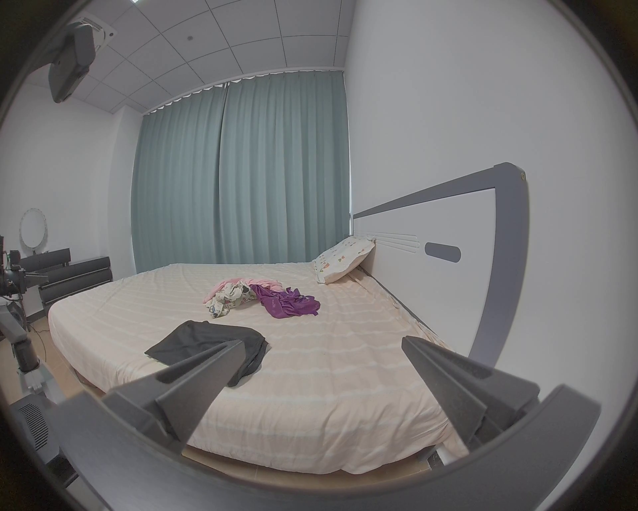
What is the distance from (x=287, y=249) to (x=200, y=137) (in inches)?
75.31

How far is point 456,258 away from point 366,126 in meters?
1.202

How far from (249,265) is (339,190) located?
1.274 meters

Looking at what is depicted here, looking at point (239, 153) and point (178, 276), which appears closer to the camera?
point (178, 276)

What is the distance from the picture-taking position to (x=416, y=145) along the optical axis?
49.7cm

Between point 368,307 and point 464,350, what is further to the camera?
point 368,307

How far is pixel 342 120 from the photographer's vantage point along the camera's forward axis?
1722 mm

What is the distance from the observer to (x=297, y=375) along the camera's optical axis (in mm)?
354

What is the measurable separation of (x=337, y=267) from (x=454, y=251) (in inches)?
27.29

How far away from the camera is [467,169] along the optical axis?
29.1 centimetres

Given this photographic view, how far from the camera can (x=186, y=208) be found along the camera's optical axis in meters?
1.859

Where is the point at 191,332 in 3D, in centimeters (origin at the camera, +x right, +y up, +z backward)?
(-40.8, -24.6, -44.9)

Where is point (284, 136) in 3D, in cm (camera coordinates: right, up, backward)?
(-39.4, 140.0, -176.0)

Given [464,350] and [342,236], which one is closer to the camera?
[464,350]

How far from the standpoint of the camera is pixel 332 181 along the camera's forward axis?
6.132ft

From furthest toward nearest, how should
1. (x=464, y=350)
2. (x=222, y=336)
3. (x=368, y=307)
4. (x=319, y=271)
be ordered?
(x=319, y=271) > (x=368, y=307) > (x=222, y=336) > (x=464, y=350)

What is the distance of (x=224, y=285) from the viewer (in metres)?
0.691

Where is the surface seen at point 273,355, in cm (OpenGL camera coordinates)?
(-12.2, -26.9, -42.2)

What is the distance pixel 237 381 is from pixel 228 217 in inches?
77.36

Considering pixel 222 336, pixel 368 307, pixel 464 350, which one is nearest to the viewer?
pixel 464 350

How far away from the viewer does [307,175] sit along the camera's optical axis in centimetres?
185.0

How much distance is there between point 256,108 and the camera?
5.507ft

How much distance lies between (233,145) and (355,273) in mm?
2047
